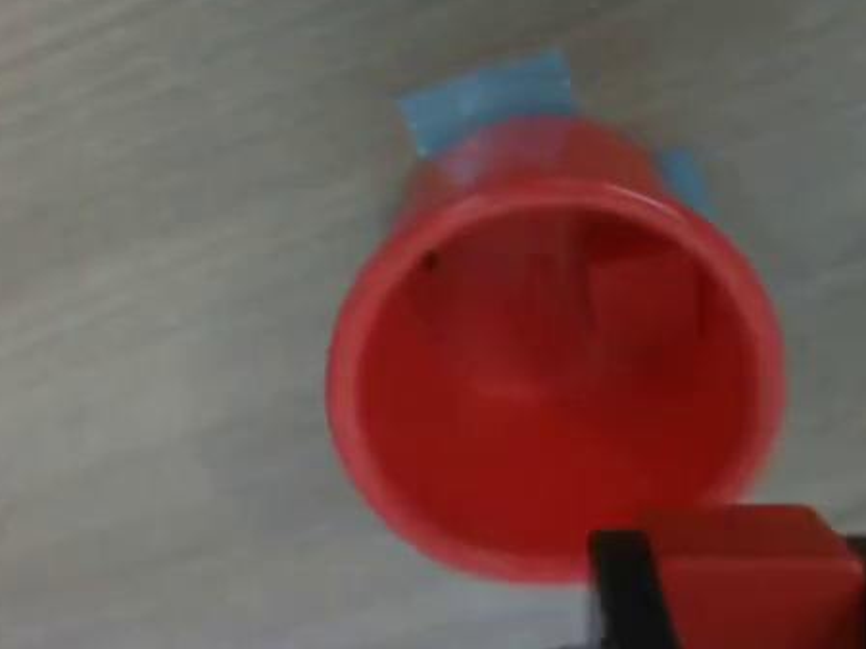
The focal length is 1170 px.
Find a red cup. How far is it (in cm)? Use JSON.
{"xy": [557, 346], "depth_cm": 31.1}
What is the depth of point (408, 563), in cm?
34.4
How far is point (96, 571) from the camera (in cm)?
34.2
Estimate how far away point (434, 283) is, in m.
0.305
